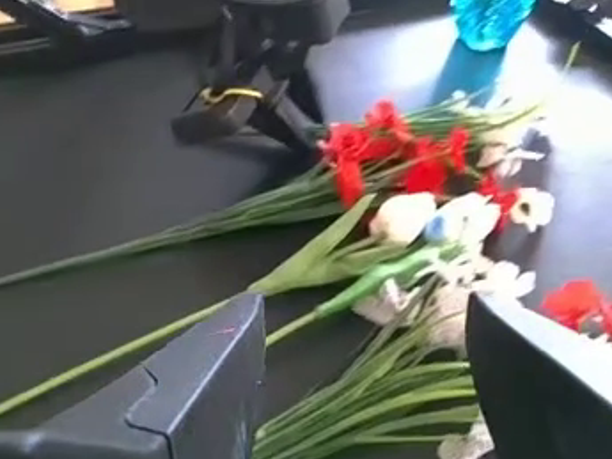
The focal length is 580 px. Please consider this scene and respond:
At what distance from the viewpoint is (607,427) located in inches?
2.50

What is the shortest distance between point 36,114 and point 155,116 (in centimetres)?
10.7

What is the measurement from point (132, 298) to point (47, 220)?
0.10 m

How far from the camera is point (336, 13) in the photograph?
1.240 ft

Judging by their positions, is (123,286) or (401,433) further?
(123,286)

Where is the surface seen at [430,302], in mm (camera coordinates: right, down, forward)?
(67, 39, 310)

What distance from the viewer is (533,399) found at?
0.08m

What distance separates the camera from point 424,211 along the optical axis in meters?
0.37

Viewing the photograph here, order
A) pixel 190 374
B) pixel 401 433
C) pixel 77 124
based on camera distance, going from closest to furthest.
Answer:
pixel 190 374
pixel 401 433
pixel 77 124

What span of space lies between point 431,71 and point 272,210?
9.87 inches

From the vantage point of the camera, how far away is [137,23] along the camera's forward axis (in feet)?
1.03

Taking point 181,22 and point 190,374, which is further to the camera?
point 181,22

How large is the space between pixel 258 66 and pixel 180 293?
0.16m

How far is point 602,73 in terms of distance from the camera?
0.54 meters

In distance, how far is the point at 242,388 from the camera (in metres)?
0.09

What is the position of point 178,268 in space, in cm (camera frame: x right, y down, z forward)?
(-8.3, 2.5, 37.9)

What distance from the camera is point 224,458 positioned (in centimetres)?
7.8

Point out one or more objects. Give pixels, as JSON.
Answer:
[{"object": "mat", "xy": [362, 341]}]
